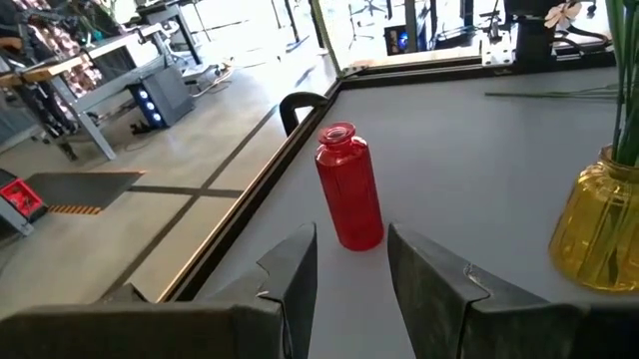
[request] Would shifting the red vase at pixel 342,155 to the left, in the camera's view, reduce its clearance from the yellow vase at pixel 593,249?
1: yes
2: no
[reply] 2
[request] If someone blew on the yellow vase at pixel 593,249 from the side facing the middle of the photo, which way would it drift in the image, left or right?
1: left
2: right
[reply] 2
[request] If you pan a magnifier downward starting at the photo's top edge, which of the red vase at pixel 342,155 or the yellow vase at pixel 593,249 does it pass over first?
1: the red vase
2: the yellow vase
[reply] 1
